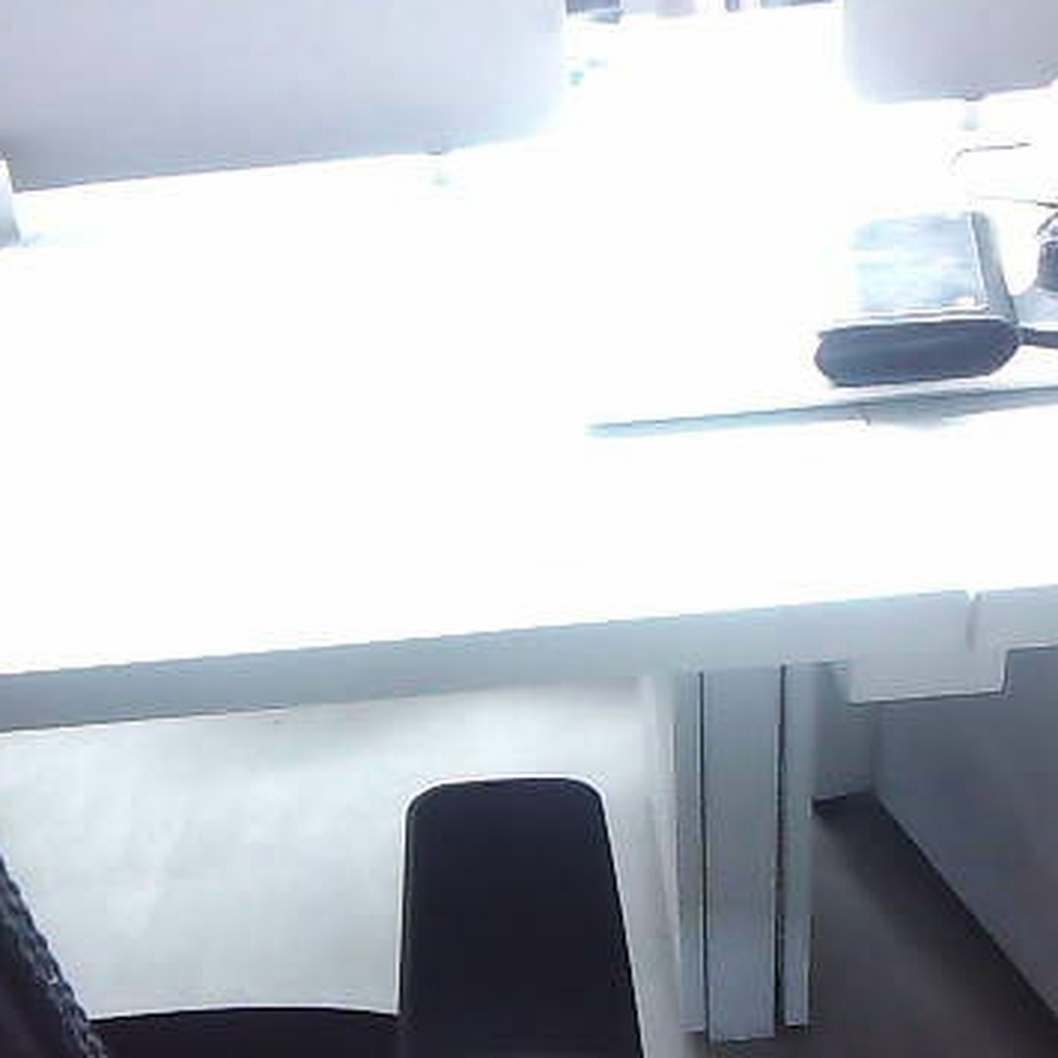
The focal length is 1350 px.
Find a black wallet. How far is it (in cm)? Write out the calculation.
Position in the image: (928, 311)
Edges: (845, 304), (1006, 291)
Size in the image = √((1006 − 845)² + (304 − 291)²) = 162 px
Physical size ≈ 7.7 cm
Depth = focal length × physical size / size in the image = 1350 × 7.7 / 162 = 64.2 cm
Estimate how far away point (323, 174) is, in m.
1.09
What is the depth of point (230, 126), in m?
1.07
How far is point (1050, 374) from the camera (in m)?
0.63
